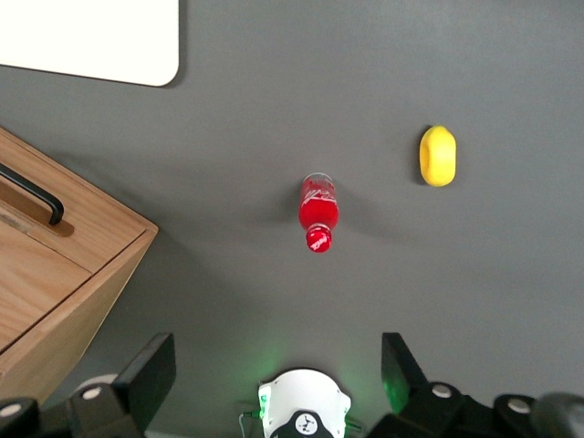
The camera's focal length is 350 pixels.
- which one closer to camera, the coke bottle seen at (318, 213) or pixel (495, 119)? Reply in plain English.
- It's the coke bottle seen at (318, 213).
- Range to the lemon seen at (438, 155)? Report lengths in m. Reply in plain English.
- The depth is 0.476m.
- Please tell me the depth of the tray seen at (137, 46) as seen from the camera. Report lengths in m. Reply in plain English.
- About 0.478m.
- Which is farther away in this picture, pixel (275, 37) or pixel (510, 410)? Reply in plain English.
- Pixel (275, 37).
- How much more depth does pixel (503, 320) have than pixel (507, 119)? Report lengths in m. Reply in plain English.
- Pixel (503, 320) sits 0.135m further back.
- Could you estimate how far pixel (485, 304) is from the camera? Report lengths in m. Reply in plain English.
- Depth: 0.622m.
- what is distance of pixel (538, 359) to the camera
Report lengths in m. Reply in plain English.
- 0.665m or so.
